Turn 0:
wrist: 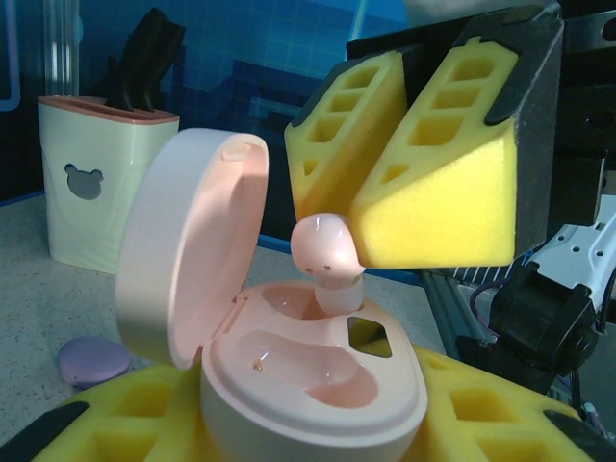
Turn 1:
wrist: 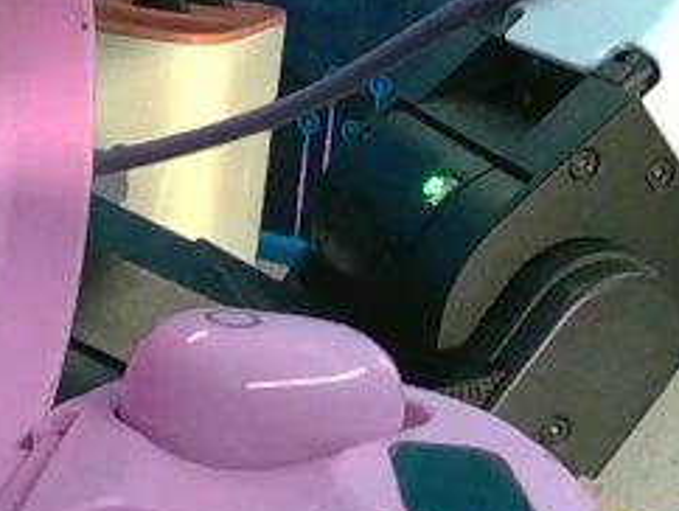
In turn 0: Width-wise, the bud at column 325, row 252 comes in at 1.1cm.
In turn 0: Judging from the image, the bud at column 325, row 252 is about 2.3cm long.
